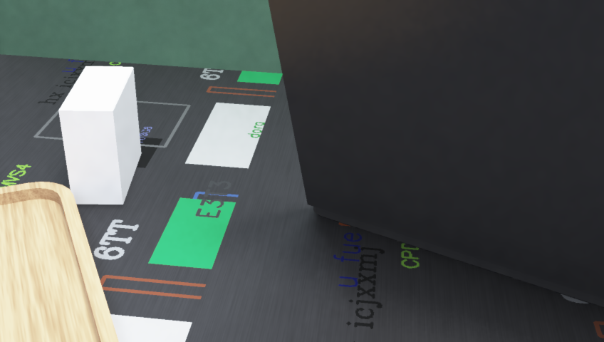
Input: I'm wondering how far the box seen at x=101, y=135 is from the surface at x=38, y=141. [inches] Format: JSON
Output: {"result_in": 4.8}
Input: As seen in the photo, which lies farther from the camera: the box seen at x=101, y=135 or the surface at x=540, y=157? Format: JSON
Output: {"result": "box seen at x=101, y=135"}
Input: Is the surface at x=45, y=261 nearer to the camera than the surface at x=38, y=141, or the other way round? Format: JSON
Output: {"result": "surface at x=45, y=261"}
Input: Please tell me the depth of the surface at x=302, y=55 as seen from the camera. [inches] Format: JSON
Output: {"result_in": 15.4}
Input: Q: distance between the surface at x=302, y=55 and the surface at x=513, y=142? [inches] Format: JSON
Output: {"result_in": 4.5}
Input: From the camera's viewpoint, is the surface at x=110, y=271 closer in than the surface at x=513, y=142? Format: JSON
Output: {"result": false}
Input: From where this photo was taken, how far away is the surface at x=392, y=100? [inches] Format: JSON
Output: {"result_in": 15.0}
Input: Based on this photo, what's the distance between the surface at x=392, y=100 and the surface at x=540, y=157? [inches] Format: JSON
Output: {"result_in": 3.0}
